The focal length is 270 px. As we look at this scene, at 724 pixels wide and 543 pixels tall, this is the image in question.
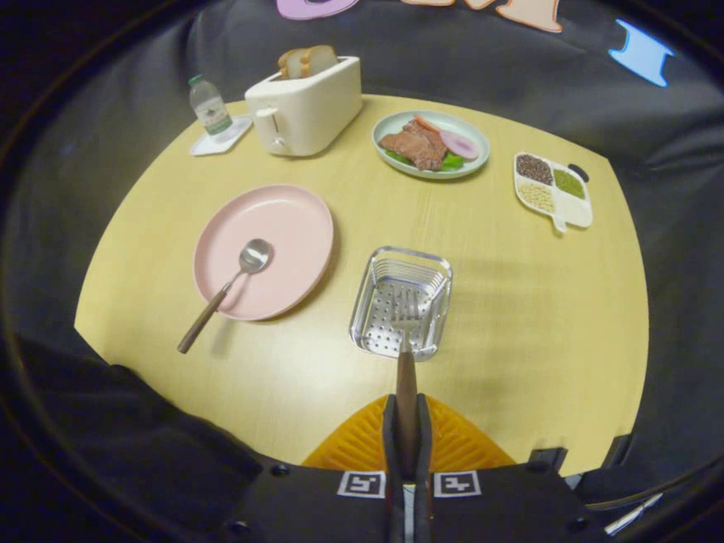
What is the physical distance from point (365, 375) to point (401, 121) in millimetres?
487

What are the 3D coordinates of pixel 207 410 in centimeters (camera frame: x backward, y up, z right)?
(-27.8, -20.3, -22.3)

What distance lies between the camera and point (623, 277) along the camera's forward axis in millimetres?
313

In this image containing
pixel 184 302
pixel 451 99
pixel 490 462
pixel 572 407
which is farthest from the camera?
pixel 451 99

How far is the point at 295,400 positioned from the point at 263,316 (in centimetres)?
11.9

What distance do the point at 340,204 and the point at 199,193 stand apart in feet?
0.954

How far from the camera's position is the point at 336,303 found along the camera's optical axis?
1.083 ft

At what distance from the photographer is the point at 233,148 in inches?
18.82

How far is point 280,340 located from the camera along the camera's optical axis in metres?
0.315

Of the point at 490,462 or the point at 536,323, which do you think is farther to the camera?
the point at 536,323

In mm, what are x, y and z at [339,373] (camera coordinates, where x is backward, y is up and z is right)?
(-294, -134, -30)

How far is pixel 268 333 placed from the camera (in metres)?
0.319

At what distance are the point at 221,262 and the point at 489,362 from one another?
1.288 ft

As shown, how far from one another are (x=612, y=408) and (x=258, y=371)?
519 mm

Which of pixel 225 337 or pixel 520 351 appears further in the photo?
pixel 225 337

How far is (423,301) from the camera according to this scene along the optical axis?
1.004 ft

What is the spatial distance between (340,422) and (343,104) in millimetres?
552

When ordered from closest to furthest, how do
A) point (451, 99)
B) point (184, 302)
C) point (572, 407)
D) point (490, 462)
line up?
point (490, 462)
point (572, 407)
point (184, 302)
point (451, 99)

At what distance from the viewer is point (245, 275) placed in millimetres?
353

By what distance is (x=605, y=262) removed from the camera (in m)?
0.327

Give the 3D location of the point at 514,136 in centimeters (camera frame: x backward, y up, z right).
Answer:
(-45.3, 34.7, 30.9)

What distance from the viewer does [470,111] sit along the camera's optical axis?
0.493m

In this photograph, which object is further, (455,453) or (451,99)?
(451,99)
